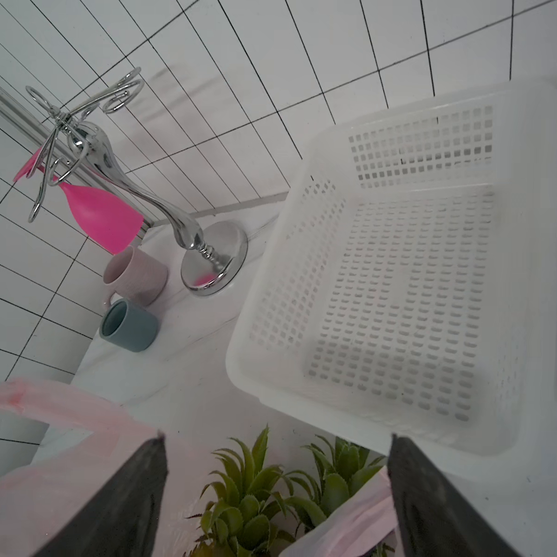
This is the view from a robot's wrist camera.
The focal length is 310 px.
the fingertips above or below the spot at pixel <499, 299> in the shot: Below.
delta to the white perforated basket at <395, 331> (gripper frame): Right 134 mm, down 120 mm and forward 230 mm.
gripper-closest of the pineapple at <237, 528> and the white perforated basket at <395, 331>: The pineapple.
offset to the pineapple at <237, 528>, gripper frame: Left 34 mm, down 211 mm and forward 87 mm.
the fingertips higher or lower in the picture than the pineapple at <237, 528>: Higher.
